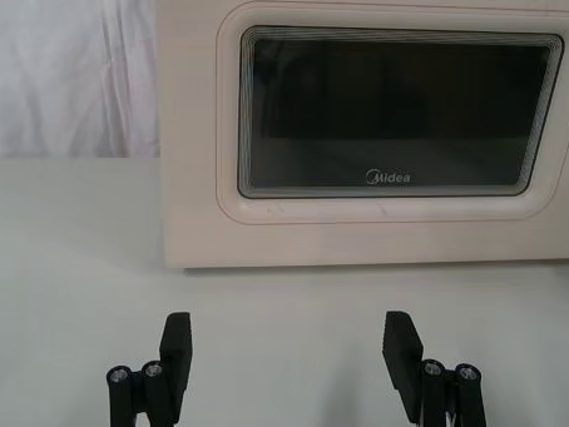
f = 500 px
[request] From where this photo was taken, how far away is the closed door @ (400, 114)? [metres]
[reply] 0.357 m.
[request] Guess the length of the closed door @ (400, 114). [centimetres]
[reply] 22.8 cm.
